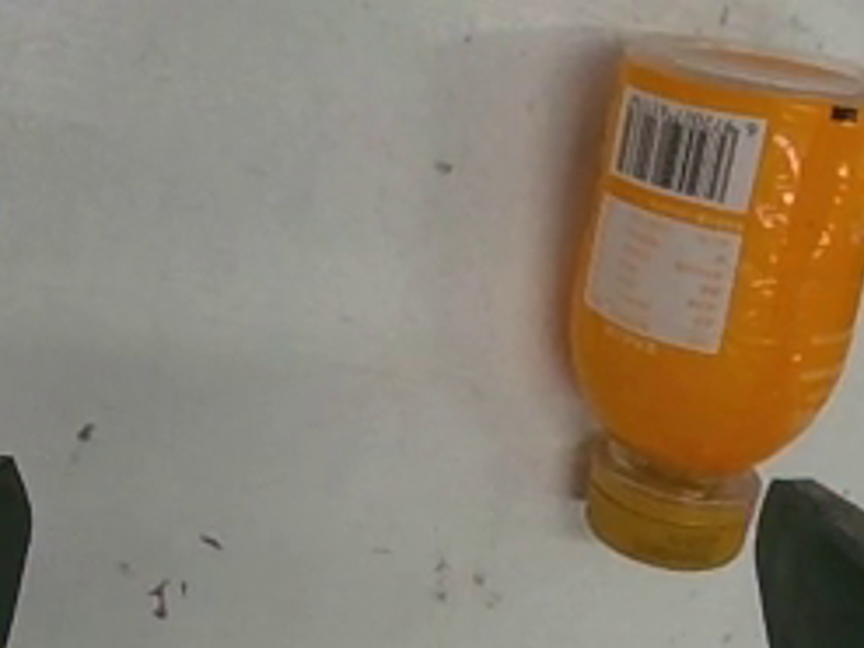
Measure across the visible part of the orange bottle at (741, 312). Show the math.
True size ≈ 6.1 cm
Opposite edges: (575, 278), (852, 336)
Size in pixels = sqrt((852 - 575)^2 + (336 - 278)^2) = 283 px
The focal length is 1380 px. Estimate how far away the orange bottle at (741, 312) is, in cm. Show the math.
Distance from the camera = focal length * true size / size in pixels = 1380 * 6.1 / 283 = 29.7 cm
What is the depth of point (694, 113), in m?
0.279
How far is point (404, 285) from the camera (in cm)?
31.0
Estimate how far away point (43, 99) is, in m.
0.263
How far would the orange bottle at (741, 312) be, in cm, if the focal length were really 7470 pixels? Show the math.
Distance from the camera = focal length * true size / size in pixels = 7470 * 6.1 / 283 = 161.0 cm
